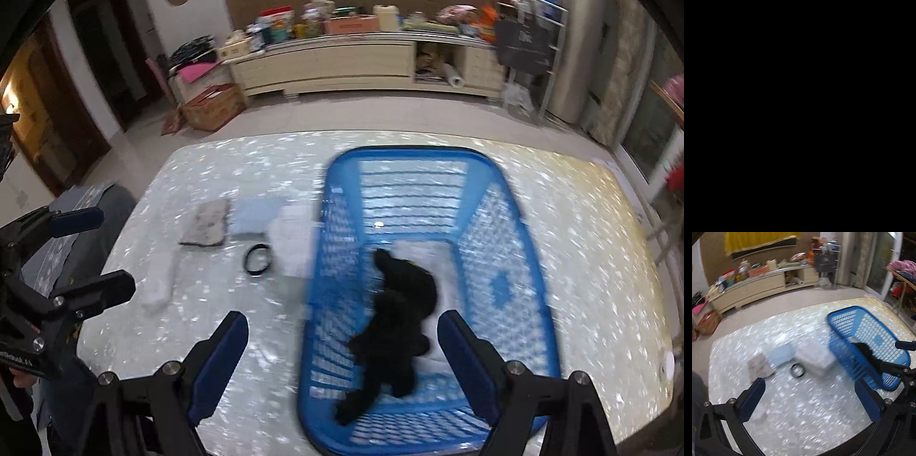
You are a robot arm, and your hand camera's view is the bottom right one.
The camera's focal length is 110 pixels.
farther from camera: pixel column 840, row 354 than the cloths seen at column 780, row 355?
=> no
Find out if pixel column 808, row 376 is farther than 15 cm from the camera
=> yes
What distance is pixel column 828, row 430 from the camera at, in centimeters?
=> 21.4 cm
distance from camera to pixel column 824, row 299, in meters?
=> 1.405 m
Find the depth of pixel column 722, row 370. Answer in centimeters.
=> 32.5 cm
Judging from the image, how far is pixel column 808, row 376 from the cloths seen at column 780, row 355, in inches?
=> 4.7 in
